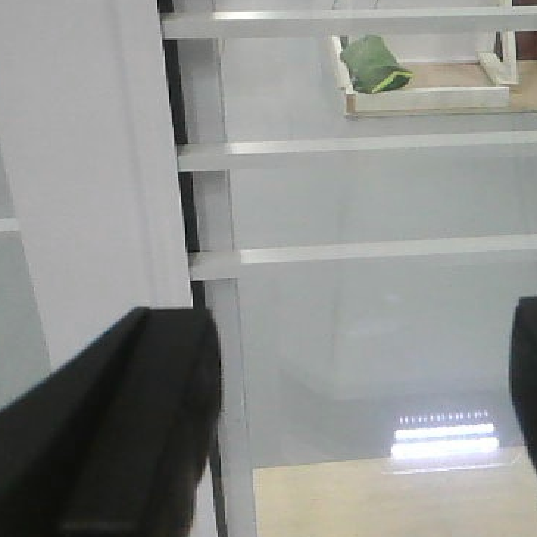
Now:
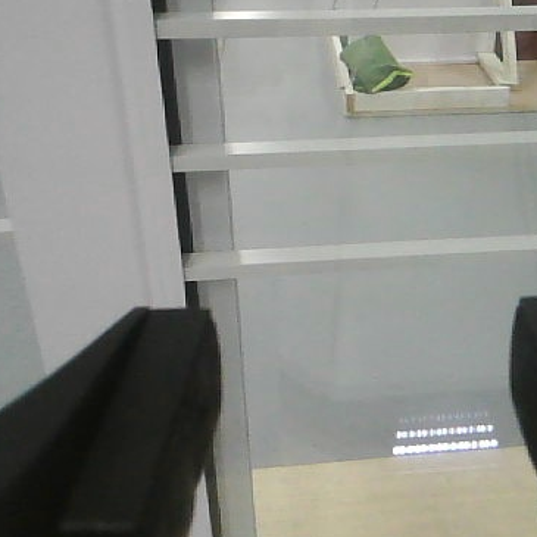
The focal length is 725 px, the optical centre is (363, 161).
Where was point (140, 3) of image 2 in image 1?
[146, 4]
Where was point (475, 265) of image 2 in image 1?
[476, 265]
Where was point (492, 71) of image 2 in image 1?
[492, 71]
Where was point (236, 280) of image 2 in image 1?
[236, 279]
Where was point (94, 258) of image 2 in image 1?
[97, 257]
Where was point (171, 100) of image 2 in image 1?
[173, 100]
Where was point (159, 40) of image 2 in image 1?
[165, 40]
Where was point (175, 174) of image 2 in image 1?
[181, 173]
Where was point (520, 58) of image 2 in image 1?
[520, 58]
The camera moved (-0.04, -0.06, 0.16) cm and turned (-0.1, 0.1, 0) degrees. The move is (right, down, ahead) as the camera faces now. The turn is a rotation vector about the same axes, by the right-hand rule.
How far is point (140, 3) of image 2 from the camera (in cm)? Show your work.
Same point in image 1: (146, 4)
Lens distortion: small
Corrected for the turn = (146, 4) rotated by (0.1, -0.1, 0) degrees = (145, 3)
Disparity in x = 145 - 140 = 5 px, too small to triangulate
Depth by eye ≈ 32.1 cm
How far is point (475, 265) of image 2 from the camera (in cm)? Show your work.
Same point in image 1: (476, 265)
Lens distortion: small
Corrected for the turn = (476, 265) rotated by (0.1, -0.1, 0) degrees = (475, 264)
Disparity in y = 264 - 265 = -1 px, too small to triangulate
Depth by eye ≈ 41.3 cm
